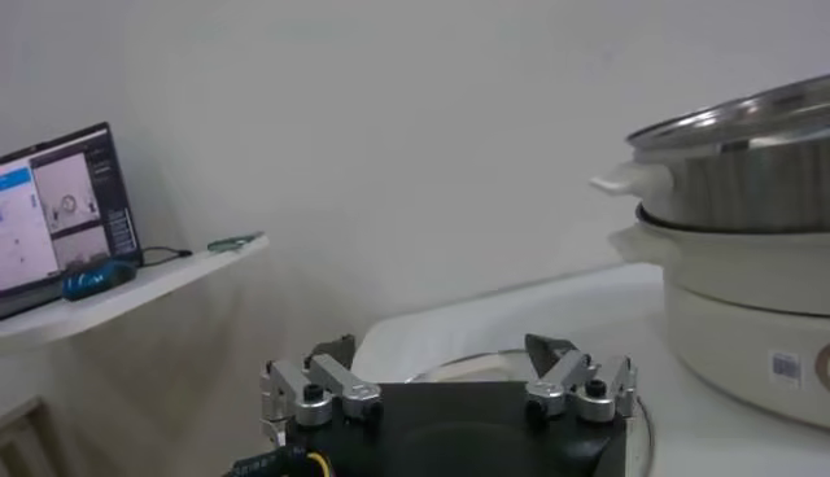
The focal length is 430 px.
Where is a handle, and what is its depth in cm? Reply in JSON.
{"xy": [636, 179], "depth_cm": 33.5}
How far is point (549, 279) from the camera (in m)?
0.722
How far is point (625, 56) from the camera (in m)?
0.628
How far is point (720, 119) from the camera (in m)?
0.452
